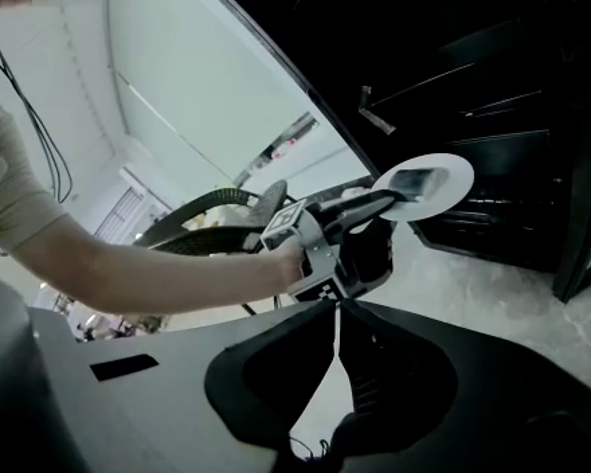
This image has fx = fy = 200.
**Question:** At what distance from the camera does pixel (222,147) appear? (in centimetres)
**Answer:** 166.1 cm

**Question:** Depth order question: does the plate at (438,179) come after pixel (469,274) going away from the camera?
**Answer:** no

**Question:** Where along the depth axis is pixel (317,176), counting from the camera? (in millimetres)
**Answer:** 1101 mm

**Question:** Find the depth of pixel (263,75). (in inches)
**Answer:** 34.2 in

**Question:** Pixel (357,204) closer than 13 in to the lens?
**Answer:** yes

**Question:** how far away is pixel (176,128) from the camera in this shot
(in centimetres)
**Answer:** 177.7 cm

